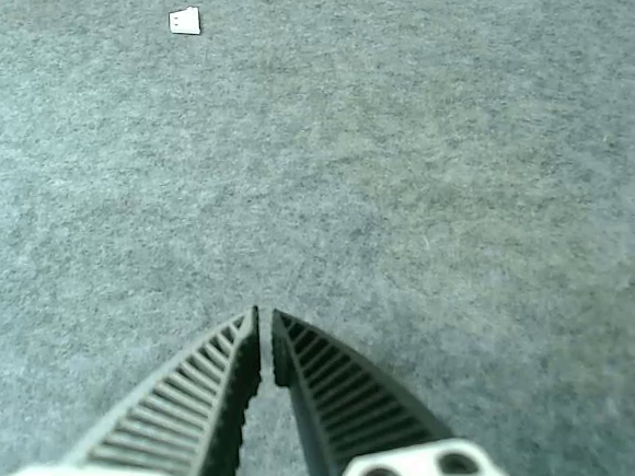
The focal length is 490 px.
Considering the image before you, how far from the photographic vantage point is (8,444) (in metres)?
0.183

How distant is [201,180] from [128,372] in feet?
0.325

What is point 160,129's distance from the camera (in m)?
0.273

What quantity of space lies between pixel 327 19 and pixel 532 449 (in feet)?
0.866

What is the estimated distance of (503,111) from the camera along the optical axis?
249mm

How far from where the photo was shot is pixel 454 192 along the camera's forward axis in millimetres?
225

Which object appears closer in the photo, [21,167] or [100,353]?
[100,353]

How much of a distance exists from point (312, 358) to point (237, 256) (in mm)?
114

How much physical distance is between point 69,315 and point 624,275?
0.226m

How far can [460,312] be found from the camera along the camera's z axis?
192 mm

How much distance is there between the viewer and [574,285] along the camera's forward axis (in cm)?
19.3

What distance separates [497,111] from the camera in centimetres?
24.9

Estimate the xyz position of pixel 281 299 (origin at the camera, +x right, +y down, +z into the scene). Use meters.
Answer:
(-0.015, 0.025, 0.205)

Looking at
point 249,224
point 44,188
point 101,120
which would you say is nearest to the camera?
point 249,224

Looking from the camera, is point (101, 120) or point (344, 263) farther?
point (101, 120)

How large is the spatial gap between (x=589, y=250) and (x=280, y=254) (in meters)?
0.126

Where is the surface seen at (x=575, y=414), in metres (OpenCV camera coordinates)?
(0.086, 0.059, 0.168)

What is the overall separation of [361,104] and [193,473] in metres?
0.220

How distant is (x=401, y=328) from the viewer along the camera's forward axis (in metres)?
0.191

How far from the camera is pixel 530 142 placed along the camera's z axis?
0.236 metres

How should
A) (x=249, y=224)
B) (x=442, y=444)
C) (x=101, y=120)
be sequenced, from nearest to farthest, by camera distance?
(x=442, y=444), (x=249, y=224), (x=101, y=120)

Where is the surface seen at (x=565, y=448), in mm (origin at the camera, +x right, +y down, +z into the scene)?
(80, 68, 162)

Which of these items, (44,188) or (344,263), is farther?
(44,188)
